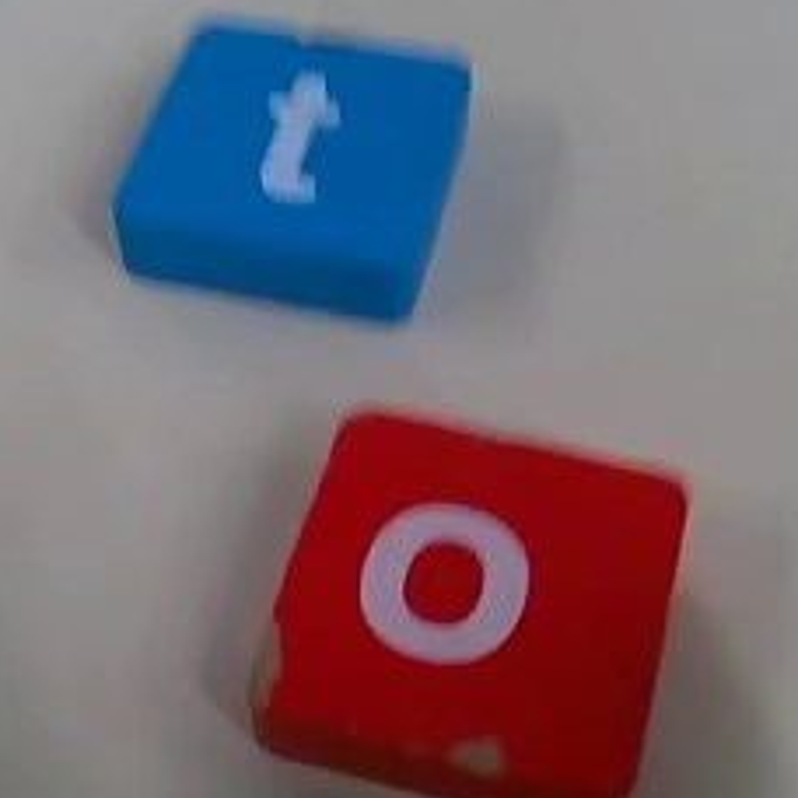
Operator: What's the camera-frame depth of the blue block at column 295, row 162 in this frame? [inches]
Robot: That's 5.4 inches.
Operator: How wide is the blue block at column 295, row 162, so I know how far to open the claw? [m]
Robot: I'd put it at 0.031 meters.
